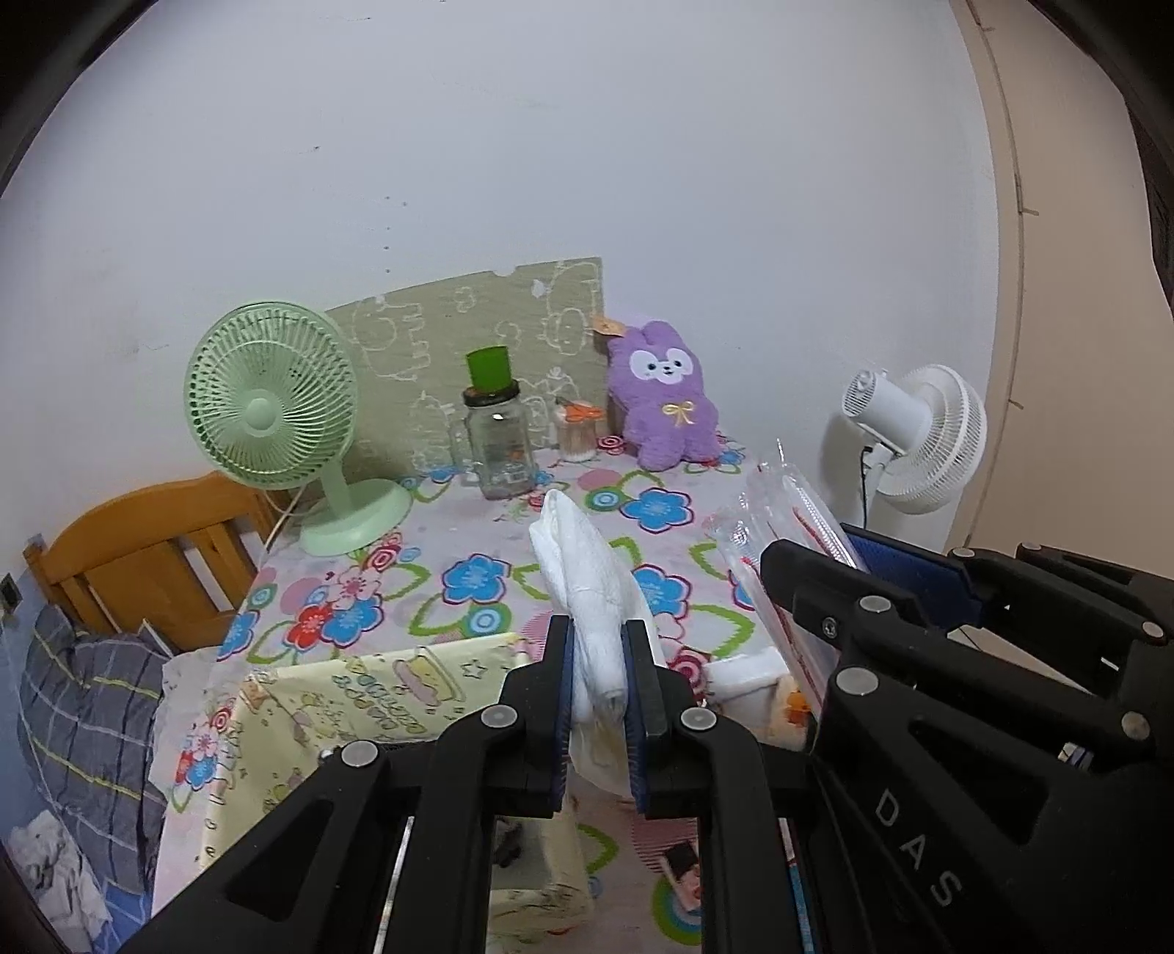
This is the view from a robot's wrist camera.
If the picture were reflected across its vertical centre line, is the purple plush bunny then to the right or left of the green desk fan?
left

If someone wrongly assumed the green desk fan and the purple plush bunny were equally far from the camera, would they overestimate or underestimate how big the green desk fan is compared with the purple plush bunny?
overestimate

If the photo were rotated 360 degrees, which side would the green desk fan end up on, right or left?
left

